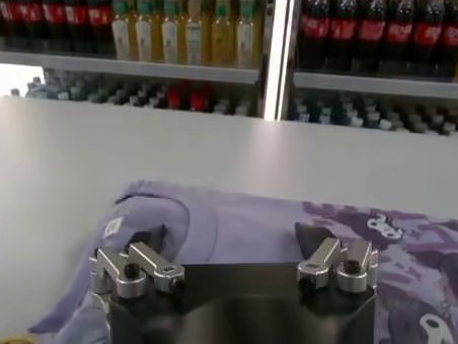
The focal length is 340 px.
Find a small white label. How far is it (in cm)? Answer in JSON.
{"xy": [121, 31], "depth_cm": 96.7}
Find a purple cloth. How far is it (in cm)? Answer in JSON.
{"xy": [454, 296], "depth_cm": 18.1}
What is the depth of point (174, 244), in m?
0.246
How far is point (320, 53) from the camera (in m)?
0.930
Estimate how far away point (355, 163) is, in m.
0.365
